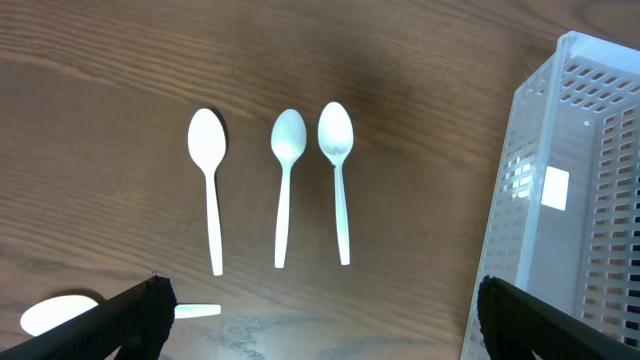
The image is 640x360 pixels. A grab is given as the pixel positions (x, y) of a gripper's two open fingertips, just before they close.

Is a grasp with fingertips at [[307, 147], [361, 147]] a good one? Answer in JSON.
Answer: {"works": true}

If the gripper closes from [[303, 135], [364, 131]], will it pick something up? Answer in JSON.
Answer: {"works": true}

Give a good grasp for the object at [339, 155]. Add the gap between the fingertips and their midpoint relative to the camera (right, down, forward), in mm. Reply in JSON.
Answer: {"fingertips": [[307, 136], [360, 136]], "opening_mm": 57, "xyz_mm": [13, -47, 352]}

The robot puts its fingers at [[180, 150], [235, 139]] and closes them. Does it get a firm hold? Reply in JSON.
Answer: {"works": true}

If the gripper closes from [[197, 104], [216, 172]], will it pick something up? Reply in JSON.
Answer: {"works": false, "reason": "slips"}

